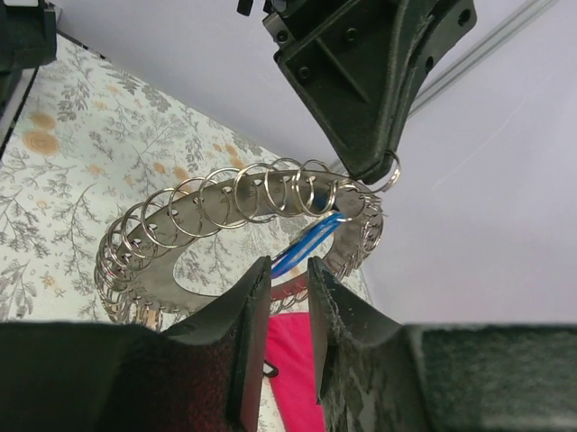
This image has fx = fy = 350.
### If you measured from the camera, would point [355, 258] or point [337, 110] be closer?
When point [355, 258] and point [337, 110] are compared by distance to the camera, the closer is point [337, 110].

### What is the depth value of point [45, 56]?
The estimated depth of point [45, 56] from the camera is 374 millimeters.

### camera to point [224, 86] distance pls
Looking through the camera, point [224, 86] is about 780 millimeters away.

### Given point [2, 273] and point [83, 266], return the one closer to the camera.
Of point [2, 273] and point [83, 266], the shallower in depth is point [2, 273].

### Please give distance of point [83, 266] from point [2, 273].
A string stretched from point [83, 266] to point [2, 273] would measure 73 millimeters.

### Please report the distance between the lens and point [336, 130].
Point [336, 130] is at a depth of 162 millimeters.

